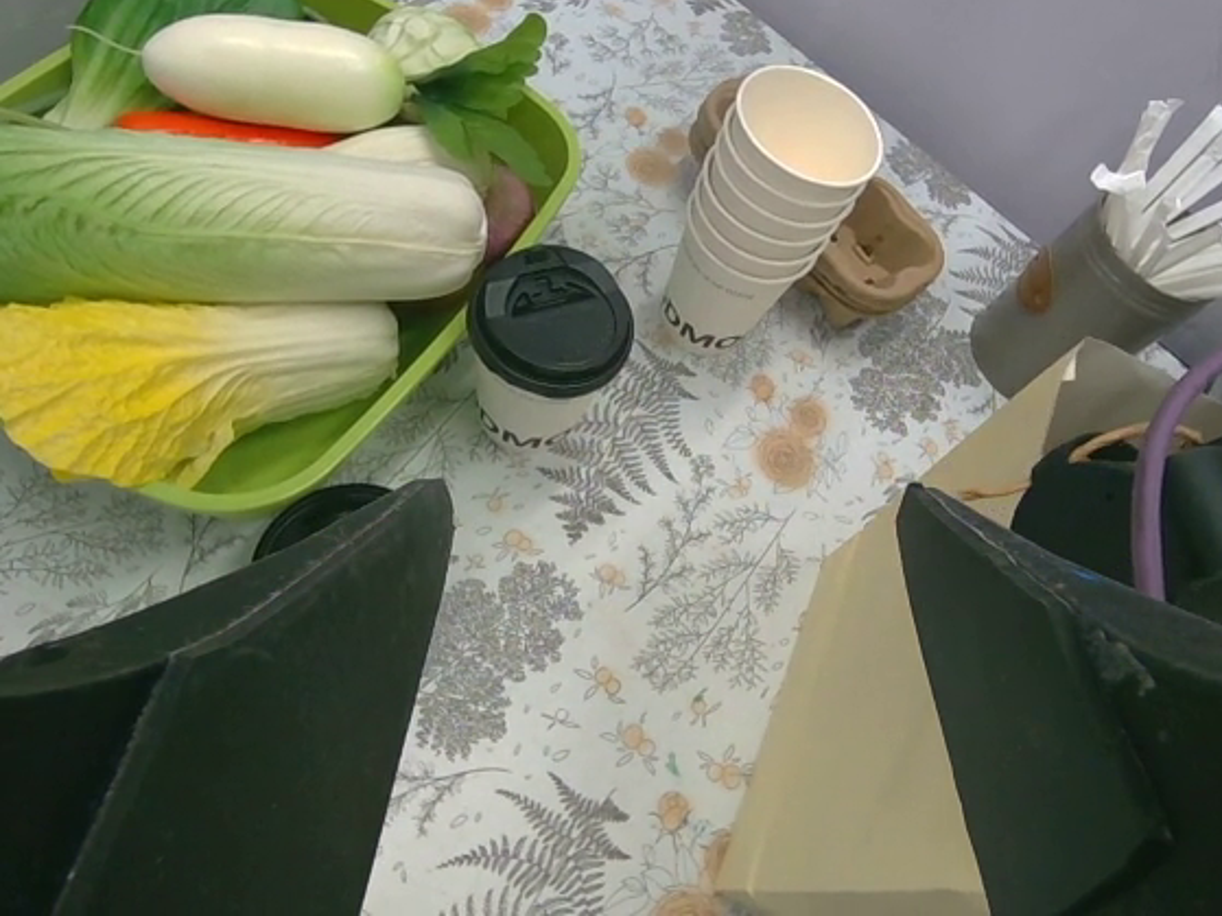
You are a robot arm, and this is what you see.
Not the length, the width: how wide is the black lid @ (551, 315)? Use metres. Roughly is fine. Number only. 0.09
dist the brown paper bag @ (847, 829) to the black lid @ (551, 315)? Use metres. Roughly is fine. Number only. 0.28
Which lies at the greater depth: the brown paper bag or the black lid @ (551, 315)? black lid
